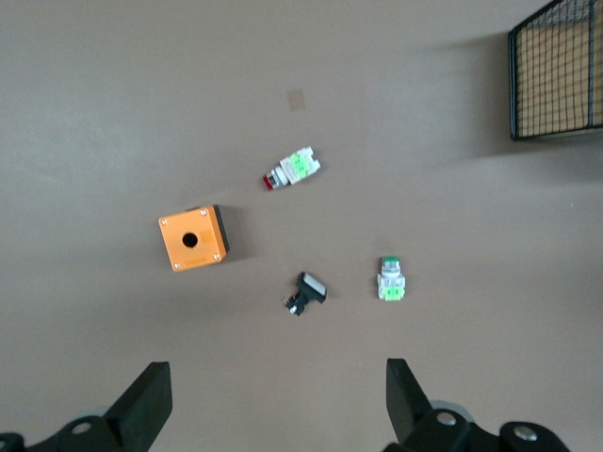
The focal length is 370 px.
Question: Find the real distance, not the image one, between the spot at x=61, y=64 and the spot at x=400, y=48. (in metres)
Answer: ~0.492 metres

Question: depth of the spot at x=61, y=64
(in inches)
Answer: ~20.7 inches

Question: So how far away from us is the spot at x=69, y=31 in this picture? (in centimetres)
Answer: ~51.8 centimetres

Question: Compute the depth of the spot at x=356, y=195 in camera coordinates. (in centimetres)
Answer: ~55.9 centimetres

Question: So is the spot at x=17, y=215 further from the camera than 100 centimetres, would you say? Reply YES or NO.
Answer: NO

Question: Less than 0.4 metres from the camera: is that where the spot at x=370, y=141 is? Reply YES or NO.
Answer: NO

